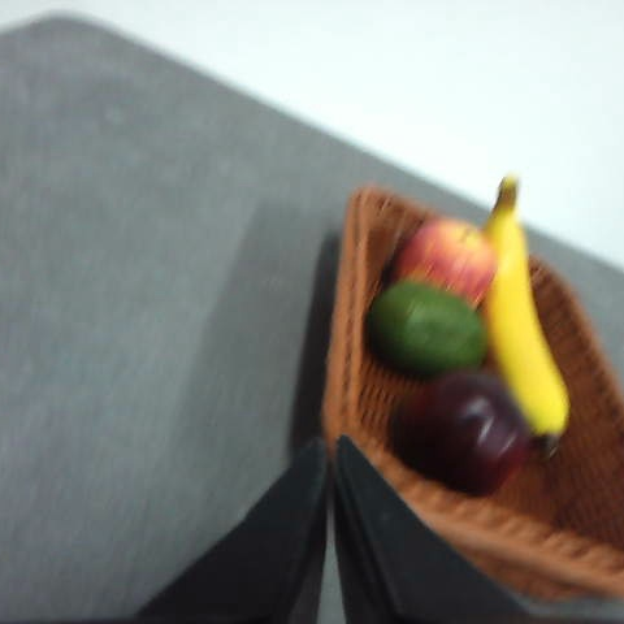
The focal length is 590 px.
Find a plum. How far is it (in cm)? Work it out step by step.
Pixel: (468, 430)
Opposite edges: (426, 388), (497, 488)
Size in pixels = √((497 − 426)² + (488 − 388)²) = 123 px
Real size ≈ 5.7 cm
Depth = focal length × real size ÷ size in pixels = 590 × 5.7 ÷ 123 = 27.3 cm
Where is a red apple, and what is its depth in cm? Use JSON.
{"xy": [451, 254], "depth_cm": 39.5}
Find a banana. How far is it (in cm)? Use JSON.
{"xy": [518, 325], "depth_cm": 40.3}
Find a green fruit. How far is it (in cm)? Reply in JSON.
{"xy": [427, 328], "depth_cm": 34.6}
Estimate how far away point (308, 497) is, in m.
0.096
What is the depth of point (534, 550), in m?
0.235
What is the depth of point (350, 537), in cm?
9.9
